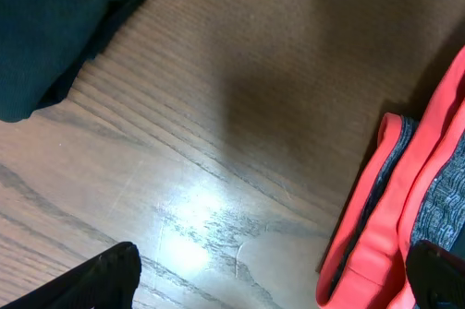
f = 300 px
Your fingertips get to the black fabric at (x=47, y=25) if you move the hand 109 mm left, 64 mm up and 84 mm forward.
